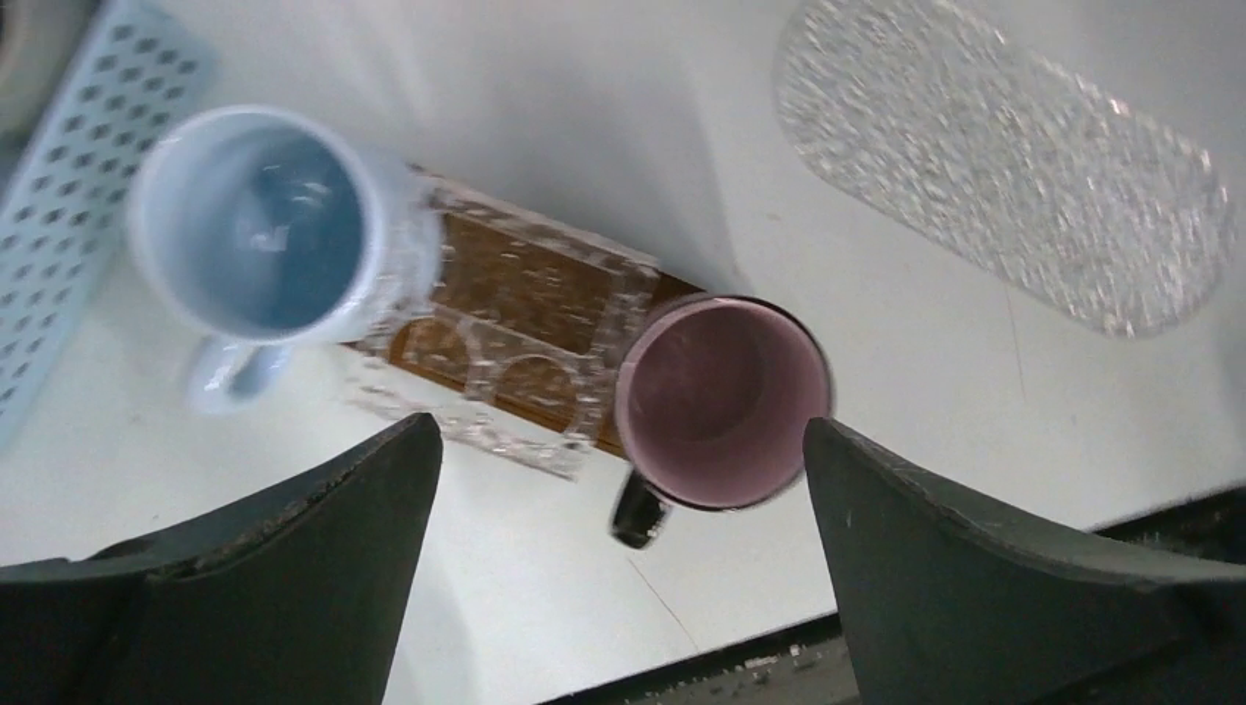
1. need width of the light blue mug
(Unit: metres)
A grasp on the light blue mug requires a jaw opening of about 0.112 m.
